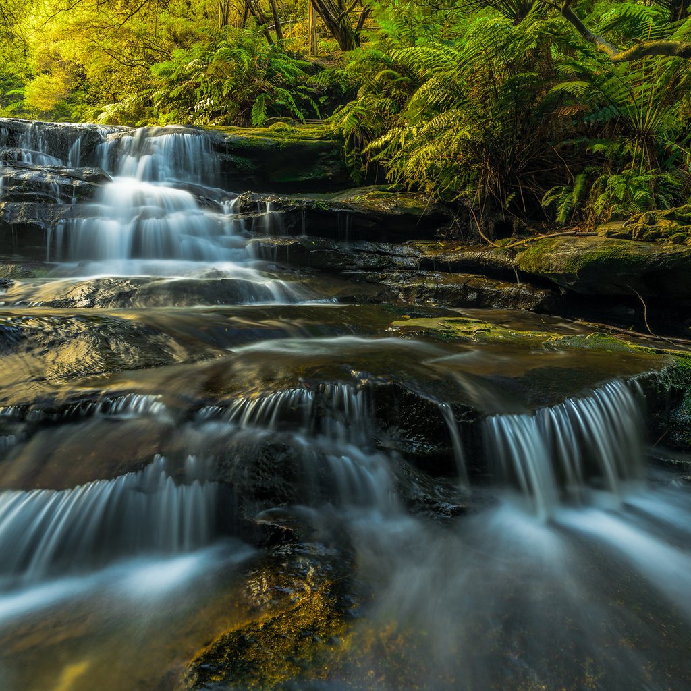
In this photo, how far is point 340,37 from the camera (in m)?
13.0

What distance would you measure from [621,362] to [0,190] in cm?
795

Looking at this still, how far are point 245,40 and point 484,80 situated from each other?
292 inches

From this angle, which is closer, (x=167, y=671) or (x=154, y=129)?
(x=167, y=671)

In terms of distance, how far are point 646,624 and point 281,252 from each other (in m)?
5.95

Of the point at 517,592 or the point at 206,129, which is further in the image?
the point at 206,129

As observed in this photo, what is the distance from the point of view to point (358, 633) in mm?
1640

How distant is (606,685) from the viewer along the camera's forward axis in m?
1.48

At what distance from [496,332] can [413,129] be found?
393 cm

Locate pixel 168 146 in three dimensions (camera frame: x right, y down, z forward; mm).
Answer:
(-3437, -3869, 8883)

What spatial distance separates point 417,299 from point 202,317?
296 cm

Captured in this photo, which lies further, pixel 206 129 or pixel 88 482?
pixel 206 129

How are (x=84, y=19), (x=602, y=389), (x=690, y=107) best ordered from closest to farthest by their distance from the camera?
1. (x=602, y=389)
2. (x=690, y=107)
3. (x=84, y=19)

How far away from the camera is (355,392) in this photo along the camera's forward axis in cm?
278

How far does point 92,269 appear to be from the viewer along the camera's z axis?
238 inches

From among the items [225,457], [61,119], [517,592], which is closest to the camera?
[517,592]

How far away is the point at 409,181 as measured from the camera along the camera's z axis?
780 cm

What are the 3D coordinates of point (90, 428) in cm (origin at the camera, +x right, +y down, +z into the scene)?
(-140, 45, 252)

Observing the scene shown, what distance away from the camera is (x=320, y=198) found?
8.50 meters

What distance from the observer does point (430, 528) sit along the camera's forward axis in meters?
2.33

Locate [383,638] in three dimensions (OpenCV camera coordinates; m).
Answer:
(0.14, 1.05, 1.64)

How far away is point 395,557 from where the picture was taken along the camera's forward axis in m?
2.12

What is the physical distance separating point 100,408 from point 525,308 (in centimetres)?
497
